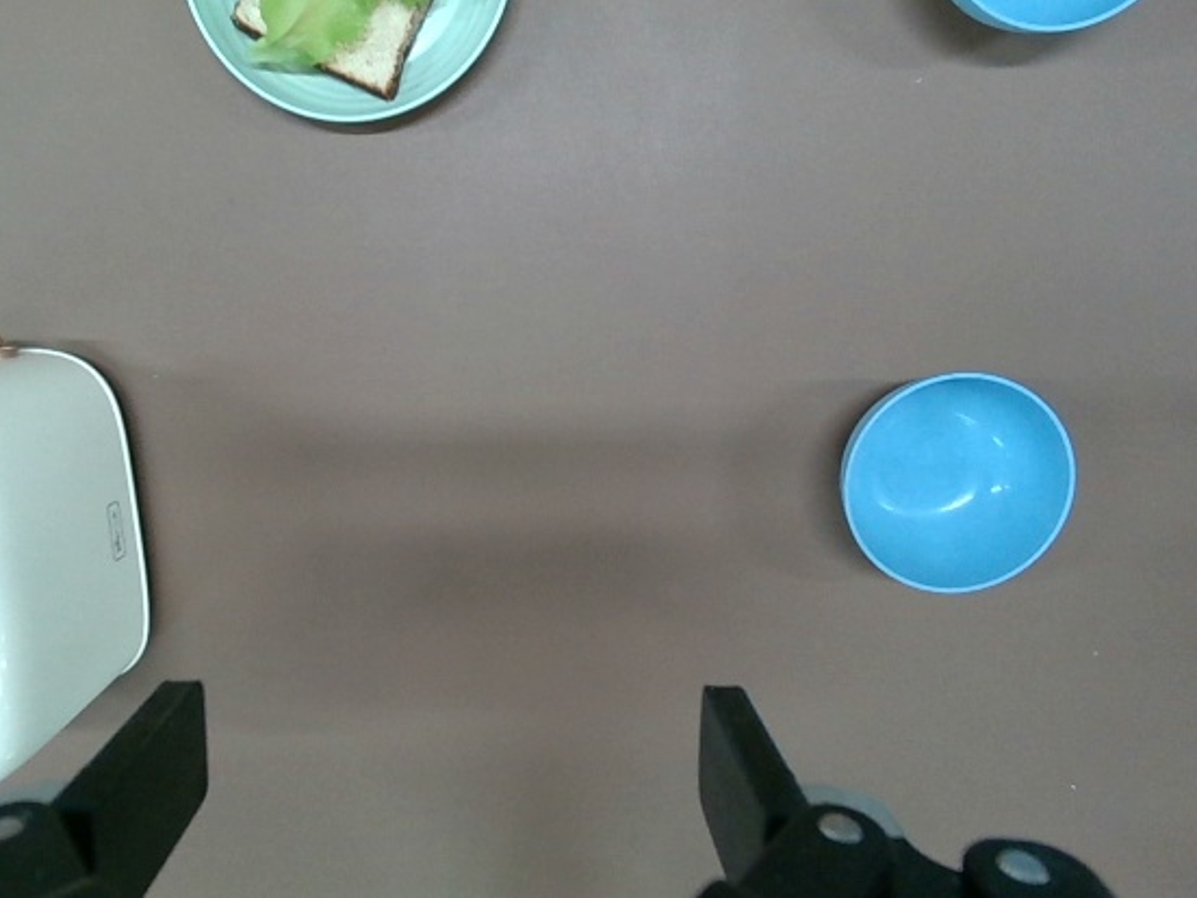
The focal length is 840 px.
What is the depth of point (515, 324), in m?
0.541
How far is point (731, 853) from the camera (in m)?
0.125
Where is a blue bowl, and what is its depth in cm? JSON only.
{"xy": [959, 469], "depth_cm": 53.8}
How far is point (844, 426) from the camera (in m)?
0.543
